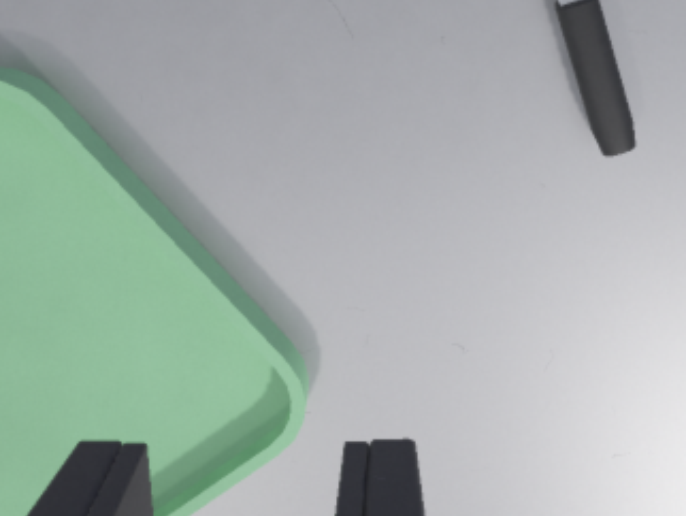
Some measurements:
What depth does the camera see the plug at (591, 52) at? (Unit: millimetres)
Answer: Maybe 238 mm.
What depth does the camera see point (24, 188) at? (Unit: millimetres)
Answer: Maybe 270 mm.
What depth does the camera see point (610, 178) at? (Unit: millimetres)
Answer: Maybe 262 mm.
